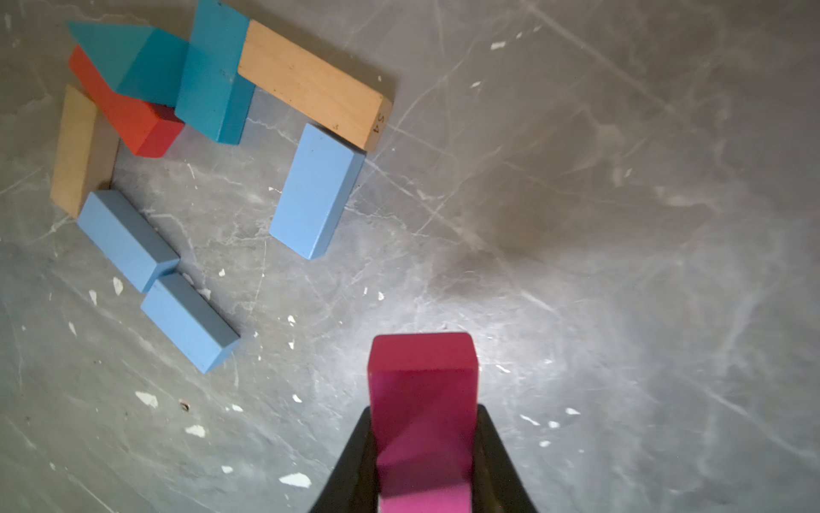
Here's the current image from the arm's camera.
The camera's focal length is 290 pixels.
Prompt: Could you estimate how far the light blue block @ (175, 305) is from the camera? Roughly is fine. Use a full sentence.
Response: From the viewpoint of this photo, the light blue block @ (175, 305) is 19 centimetres away.

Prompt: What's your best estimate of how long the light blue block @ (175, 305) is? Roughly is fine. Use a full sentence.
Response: At full length, the light blue block @ (175, 305) measures close to 6 centimetres.

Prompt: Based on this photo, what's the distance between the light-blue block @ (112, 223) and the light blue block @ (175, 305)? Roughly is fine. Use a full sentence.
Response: From the light-blue block @ (112, 223) to the light blue block @ (175, 305) it is 6 centimetres.

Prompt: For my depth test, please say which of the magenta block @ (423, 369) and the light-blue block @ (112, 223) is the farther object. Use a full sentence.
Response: Comparing how far the magenta block @ (423, 369) and the light-blue block @ (112, 223) are from the camera, the farther is the light-blue block.

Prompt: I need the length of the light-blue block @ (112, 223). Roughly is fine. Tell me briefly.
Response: Along its longest axis, the light-blue block @ (112, 223) measures 7 centimetres.

